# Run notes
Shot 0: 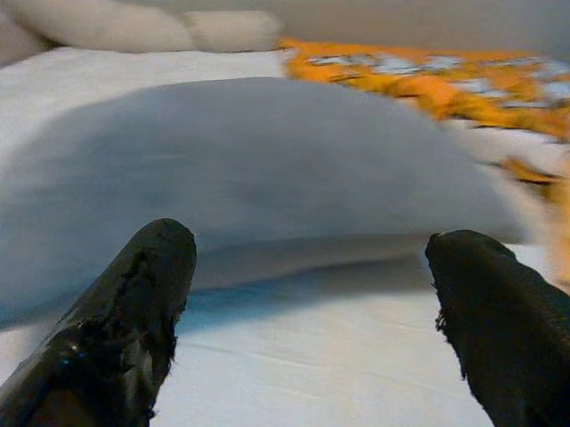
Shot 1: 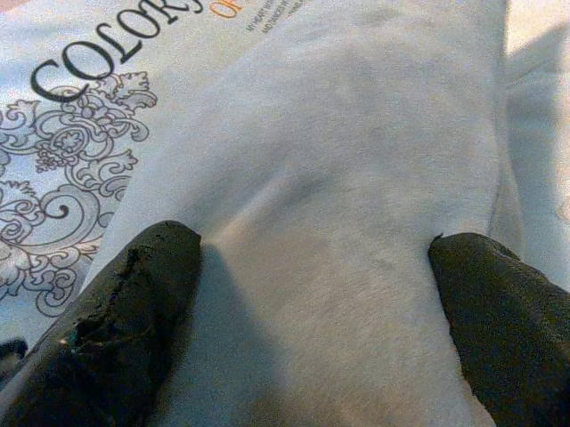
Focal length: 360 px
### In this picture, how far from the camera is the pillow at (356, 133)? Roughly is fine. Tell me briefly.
It's about 0.12 m away.

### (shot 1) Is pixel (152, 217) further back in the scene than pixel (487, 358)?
Yes

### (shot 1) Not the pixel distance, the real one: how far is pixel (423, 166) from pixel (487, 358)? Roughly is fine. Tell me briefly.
Roughly 0.06 m in a straight line.

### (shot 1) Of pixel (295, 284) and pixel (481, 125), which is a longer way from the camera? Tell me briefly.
Looks like pixel (481, 125).

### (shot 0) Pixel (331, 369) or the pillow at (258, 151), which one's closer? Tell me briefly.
The pillow at (258, 151) sits closer.

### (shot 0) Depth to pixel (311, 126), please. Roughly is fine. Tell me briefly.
Pixel (311, 126) sits about 0.25 m away.

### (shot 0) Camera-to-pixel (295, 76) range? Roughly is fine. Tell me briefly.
I'd estimate 0.84 m.

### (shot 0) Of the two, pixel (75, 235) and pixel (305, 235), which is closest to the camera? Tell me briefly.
Pixel (75, 235).

